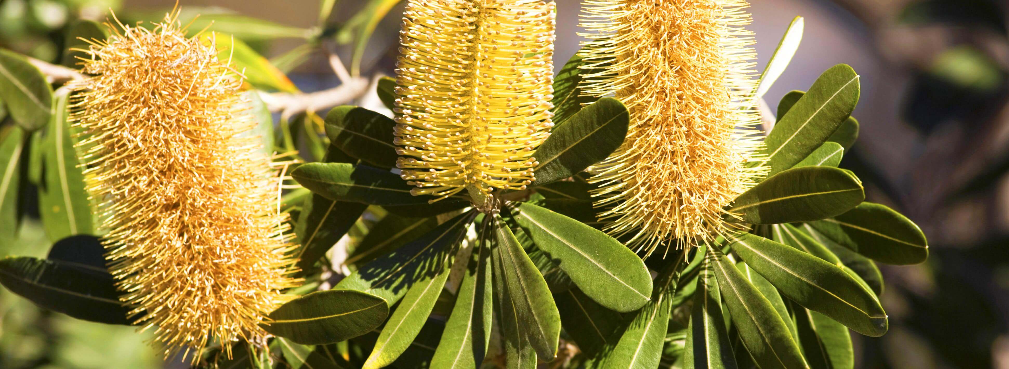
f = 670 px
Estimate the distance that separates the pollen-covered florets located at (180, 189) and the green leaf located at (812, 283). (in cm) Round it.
23cm
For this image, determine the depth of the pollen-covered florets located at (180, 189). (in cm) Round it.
25cm
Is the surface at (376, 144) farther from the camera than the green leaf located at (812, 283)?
yes
